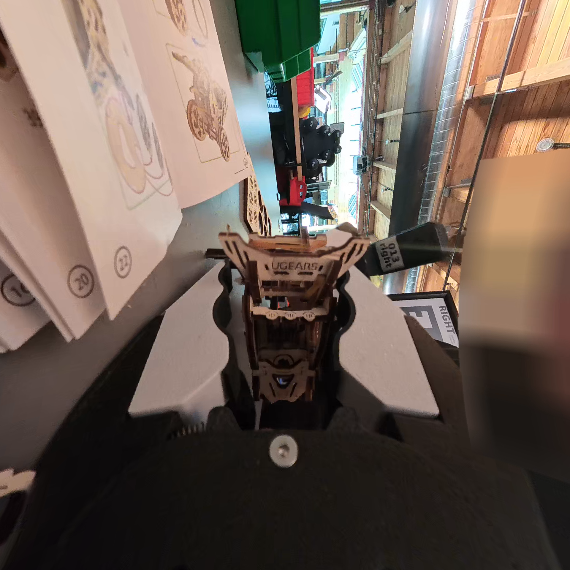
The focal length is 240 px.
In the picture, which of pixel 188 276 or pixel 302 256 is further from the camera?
pixel 188 276

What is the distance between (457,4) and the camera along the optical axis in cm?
280.4

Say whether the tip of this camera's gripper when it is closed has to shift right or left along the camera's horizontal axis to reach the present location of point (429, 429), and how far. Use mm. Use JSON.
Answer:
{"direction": "right", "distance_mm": 34}

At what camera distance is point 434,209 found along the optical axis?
11.899 feet

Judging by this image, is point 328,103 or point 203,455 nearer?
point 203,455

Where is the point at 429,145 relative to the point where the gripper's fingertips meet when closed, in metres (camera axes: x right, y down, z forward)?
(2.210, -2.122, 3.501)

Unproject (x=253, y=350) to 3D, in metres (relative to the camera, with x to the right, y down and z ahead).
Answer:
(-0.017, 0.035, 0.129)

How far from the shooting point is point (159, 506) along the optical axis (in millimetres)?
42

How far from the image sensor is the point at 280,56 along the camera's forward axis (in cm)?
31.5

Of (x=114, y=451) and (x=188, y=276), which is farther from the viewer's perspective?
(x=188, y=276)

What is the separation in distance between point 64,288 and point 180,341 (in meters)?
0.042

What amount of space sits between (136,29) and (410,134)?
4652 millimetres

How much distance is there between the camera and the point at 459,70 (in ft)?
9.165

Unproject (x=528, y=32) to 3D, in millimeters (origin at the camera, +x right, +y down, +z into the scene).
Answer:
(2726, -2819, 2673)

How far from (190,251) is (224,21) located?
26.8 centimetres

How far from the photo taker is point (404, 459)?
0.048 m

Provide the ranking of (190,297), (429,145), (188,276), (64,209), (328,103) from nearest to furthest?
(64,209), (190,297), (188,276), (328,103), (429,145)

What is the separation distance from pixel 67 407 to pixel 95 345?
0.016 metres

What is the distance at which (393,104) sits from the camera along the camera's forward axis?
4969 millimetres

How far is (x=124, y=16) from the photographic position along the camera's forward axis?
3.27 inches

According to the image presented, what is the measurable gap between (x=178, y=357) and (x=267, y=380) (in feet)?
0.258

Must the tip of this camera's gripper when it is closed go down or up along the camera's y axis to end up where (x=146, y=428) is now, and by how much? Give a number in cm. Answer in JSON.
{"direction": "down", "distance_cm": 4.9}

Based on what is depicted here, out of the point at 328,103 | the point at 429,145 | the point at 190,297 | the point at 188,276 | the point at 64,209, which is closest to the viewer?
the point at 64,209

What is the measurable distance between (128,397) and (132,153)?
0.062 m

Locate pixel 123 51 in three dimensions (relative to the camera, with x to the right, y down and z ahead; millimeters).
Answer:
(-41, -60, 61)

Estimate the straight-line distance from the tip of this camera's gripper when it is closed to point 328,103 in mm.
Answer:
3839

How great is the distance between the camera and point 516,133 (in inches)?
114.50
